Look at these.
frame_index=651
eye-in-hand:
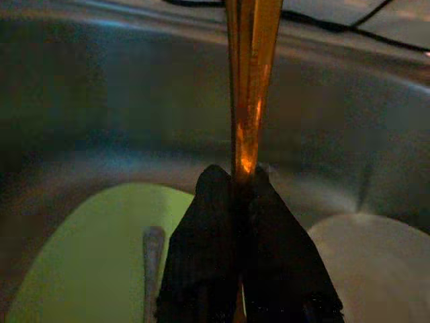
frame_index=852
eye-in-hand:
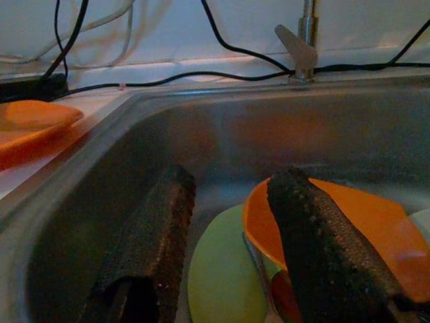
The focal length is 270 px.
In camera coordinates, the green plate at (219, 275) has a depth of 30.9 cm.
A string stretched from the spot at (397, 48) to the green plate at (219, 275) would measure 44.5 cm.
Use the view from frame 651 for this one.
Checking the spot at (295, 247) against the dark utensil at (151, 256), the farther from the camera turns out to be the dark utensil at (151, 256).
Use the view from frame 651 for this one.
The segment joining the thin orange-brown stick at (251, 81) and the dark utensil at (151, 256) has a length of 22.5 cm.
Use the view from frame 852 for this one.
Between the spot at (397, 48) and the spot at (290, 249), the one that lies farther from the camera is the spot at (397, 48).
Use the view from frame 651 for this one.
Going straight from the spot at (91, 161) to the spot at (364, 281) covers 29.5 cm.
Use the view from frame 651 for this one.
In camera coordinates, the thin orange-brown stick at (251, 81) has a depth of 6.8 cm.
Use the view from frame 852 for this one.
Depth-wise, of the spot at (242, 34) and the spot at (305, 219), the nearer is the spot at (305, 219).
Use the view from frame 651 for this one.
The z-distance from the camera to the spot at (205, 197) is 7.4 cm.
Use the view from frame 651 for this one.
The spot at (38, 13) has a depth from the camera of 21.5 cm.
